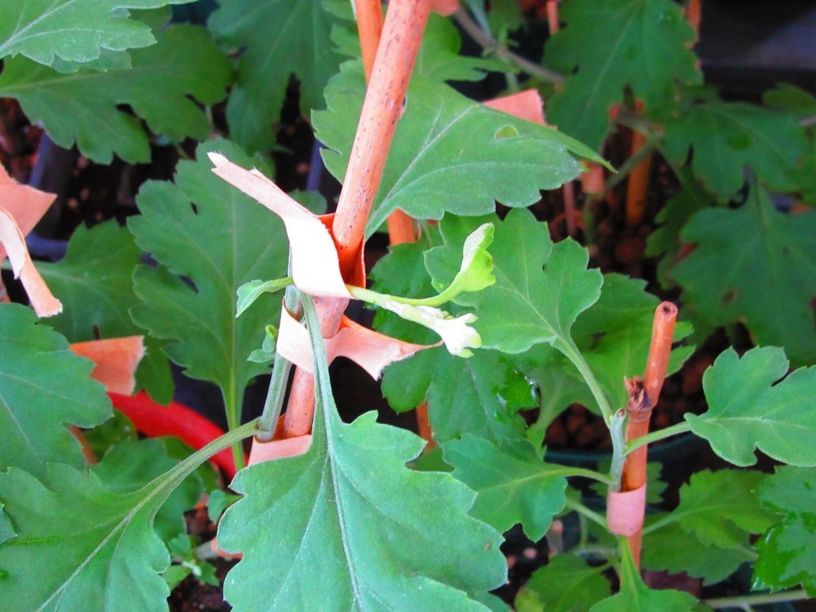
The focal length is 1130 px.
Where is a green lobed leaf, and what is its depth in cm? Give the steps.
Pixel: (449, 151)
Endpoints: (314, 126), (576, 175)
Apparent span = sqrt((576 - 314)^2 + (175 - 126)^2) = 267 px
True span ≈ 7.2 cm
Distance = focal length * true span / apparent span = 1130 * 7.2 / 267 = 30.5 cm
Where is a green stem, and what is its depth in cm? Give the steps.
Pixel: (277, 379)
Endpoints: (266, 440), (294, 287)
Apparent span = sqrt((294 - 266)^2 + (440 - 287)^2) = 156 px
True span ≈ 4.0 cm
Distance = focal length * true span / apparent span = 1130 * 4.0 / 156 = 29.0 cm
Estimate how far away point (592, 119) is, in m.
0.463
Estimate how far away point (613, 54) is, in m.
0.463
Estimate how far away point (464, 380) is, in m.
0.325
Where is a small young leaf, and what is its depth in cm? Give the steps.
Pixel: (522, 283)
Endpoints: (437, 247), (583, 311)
Apparent span = sqrt((583 - 437)^2 + (311 - 247)^2) = 159 px
True span ≈ 4.4 cm
Distance = focal length * true span / apparent span = 1130 * 4.4 / 159 = 31.3 cm
